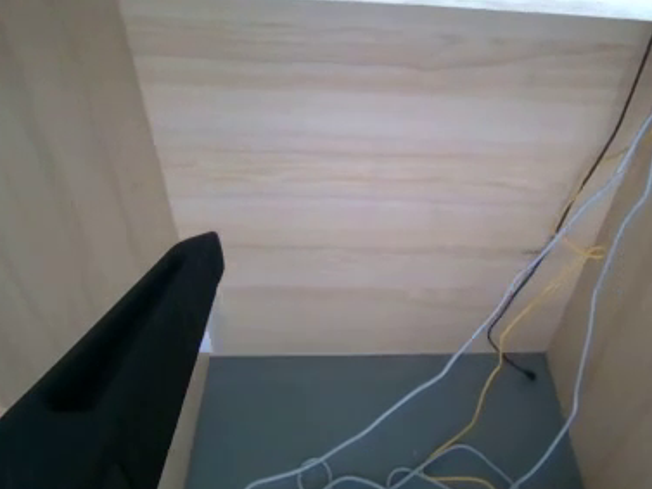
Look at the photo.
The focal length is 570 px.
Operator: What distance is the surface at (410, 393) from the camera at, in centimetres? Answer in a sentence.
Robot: The surface at (410, 393) lies at roughly 117.9 centimetres from the camera.
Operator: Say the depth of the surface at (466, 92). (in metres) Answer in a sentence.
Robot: Relative to the camera, the surface at (466, 92) sits at a depth of 0.830 metres.
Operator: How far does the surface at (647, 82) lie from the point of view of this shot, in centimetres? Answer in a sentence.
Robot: The depth of the surface at (647, 82) is 77.7 centimetres.
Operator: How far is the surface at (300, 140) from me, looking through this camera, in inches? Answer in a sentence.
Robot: The camera sees the surface at (300, 140) at a depth of 35.5 inches.
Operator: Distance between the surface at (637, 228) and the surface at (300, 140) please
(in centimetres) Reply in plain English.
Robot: Straight-line distance, the surface at (637, 228) to the surface at (300, 140): 56.1 centimetres.
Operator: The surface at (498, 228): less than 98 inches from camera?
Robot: Yes.
